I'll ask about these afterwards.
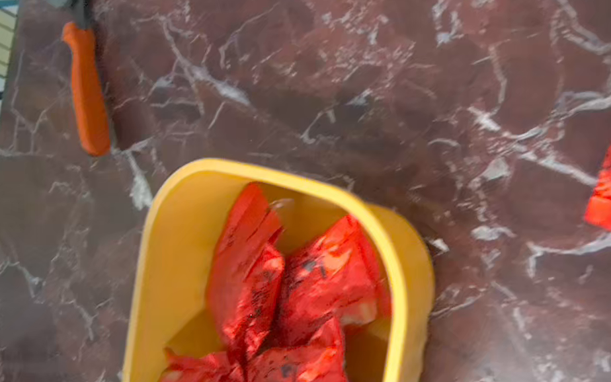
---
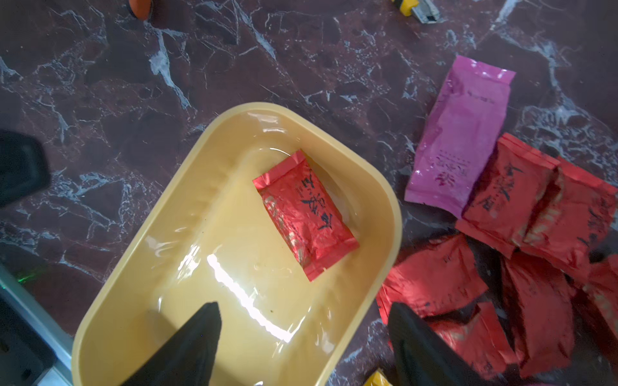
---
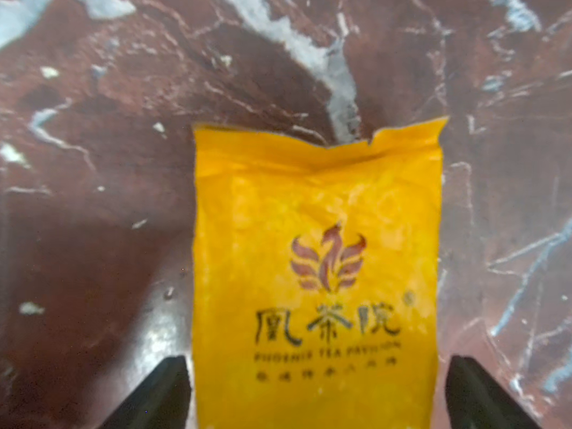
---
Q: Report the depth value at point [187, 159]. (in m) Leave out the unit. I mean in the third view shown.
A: 0.099
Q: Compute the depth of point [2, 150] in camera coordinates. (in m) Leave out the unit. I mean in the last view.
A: 0.097
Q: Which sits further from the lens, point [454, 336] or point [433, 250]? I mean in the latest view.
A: point [454, 336]
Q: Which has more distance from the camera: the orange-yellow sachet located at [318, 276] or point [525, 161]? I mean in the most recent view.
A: point [525, 161]
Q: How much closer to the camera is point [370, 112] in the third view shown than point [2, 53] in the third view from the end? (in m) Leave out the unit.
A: 0.480
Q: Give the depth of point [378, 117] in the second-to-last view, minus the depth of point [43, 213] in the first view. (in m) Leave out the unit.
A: -0.245
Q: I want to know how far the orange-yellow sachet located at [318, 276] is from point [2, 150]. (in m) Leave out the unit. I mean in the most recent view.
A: 0.085
